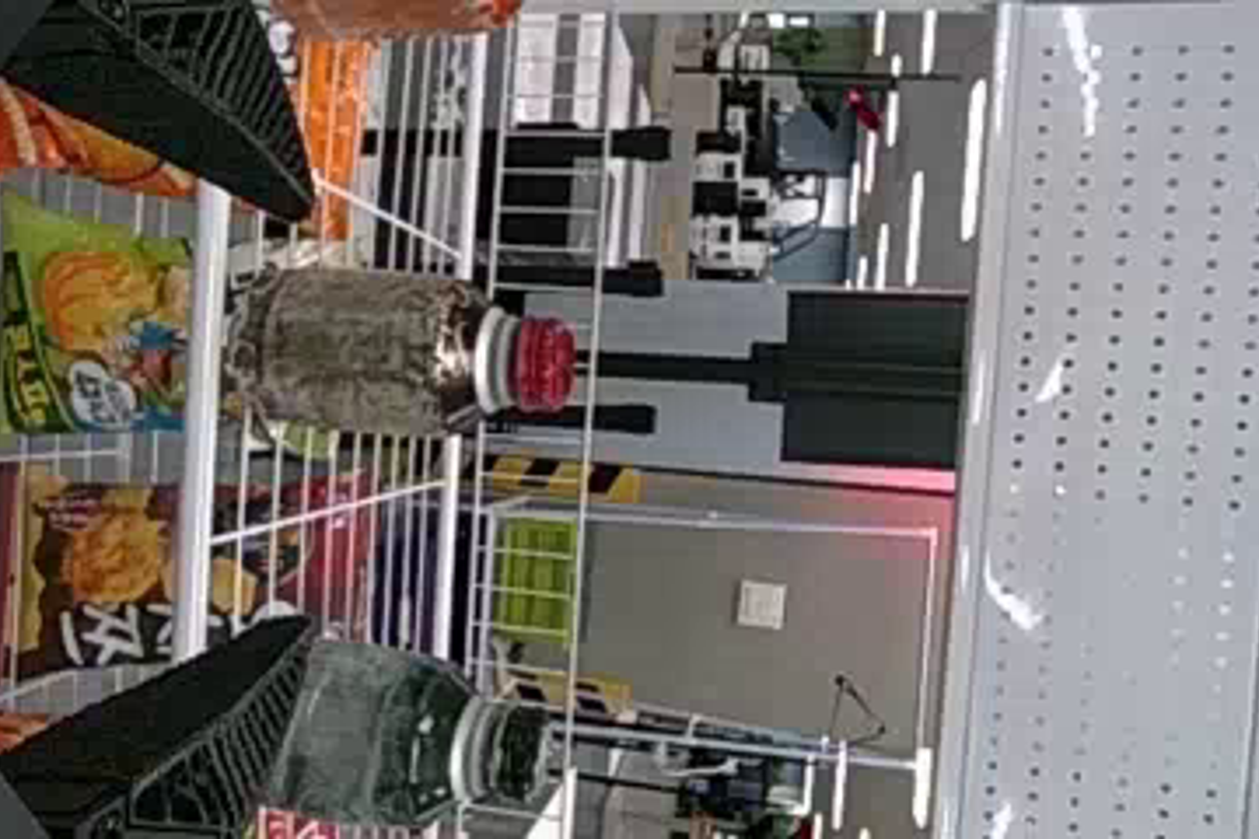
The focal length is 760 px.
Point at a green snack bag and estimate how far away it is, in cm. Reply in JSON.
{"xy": [103, 316], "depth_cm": 47.4}
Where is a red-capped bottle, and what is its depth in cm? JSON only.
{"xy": [358, 351], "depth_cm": 28.3}
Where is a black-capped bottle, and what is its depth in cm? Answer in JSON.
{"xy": [375, 735], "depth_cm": 30.1}
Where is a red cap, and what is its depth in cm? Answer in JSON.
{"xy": [547, 365], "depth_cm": 29.3}
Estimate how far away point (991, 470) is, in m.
0.471
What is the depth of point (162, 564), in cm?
49.7
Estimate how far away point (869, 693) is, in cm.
203.1
